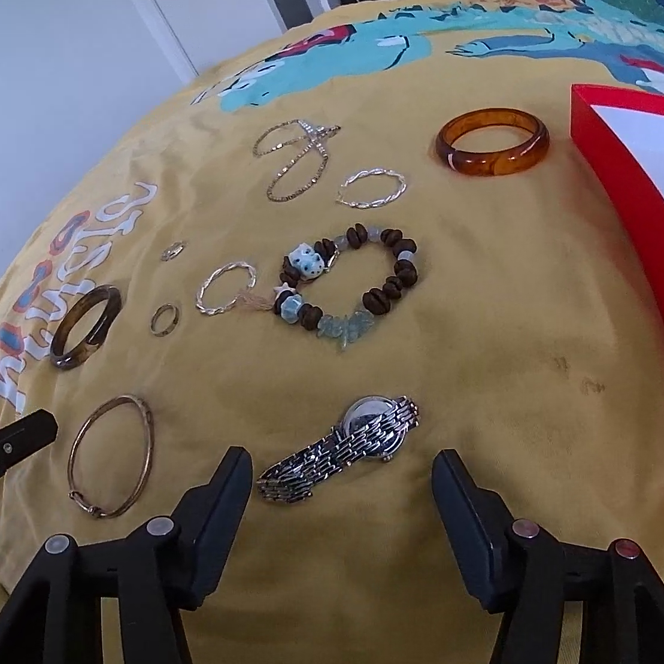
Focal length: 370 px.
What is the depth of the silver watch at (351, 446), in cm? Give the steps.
True span ≈ 5.9 cm
Edge pixels: (278, 502), (412, 401)
Span in the image = √((412 - 278)² + (502 - 401)²) = 168 px
Depth = focal length · true span / span in the image = 370 · 5.9 / 168 = 13.0 cm
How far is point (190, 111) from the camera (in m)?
0.477
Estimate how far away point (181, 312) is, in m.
0.198
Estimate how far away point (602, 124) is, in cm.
11.6
